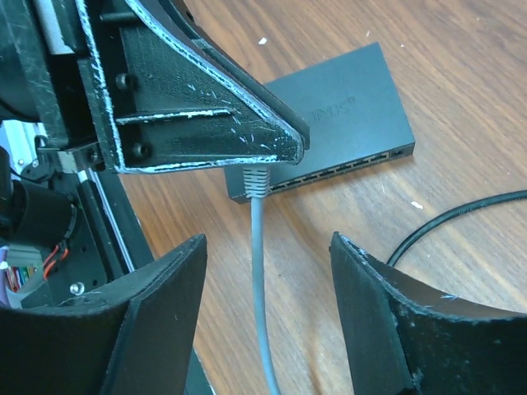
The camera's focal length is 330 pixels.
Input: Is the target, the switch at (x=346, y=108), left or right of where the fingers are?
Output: right
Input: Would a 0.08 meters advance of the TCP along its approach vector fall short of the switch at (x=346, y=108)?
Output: Yep.
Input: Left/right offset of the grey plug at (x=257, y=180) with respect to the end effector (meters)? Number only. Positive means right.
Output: -0.005
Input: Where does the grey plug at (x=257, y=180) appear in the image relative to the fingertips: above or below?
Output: Above.
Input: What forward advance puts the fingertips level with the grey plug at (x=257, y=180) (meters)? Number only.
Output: 0.025
